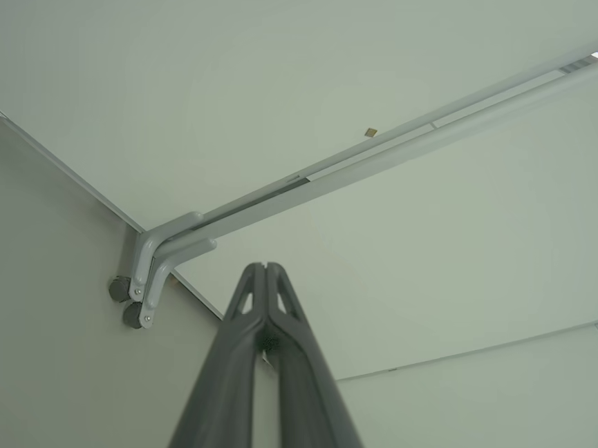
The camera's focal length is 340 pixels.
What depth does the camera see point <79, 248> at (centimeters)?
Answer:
70.2
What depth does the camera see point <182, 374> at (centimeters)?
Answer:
86.9
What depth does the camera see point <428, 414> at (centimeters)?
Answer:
112.0
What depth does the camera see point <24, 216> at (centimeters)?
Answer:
60.3
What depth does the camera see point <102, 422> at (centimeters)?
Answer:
60.4
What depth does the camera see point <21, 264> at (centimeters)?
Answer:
56.5
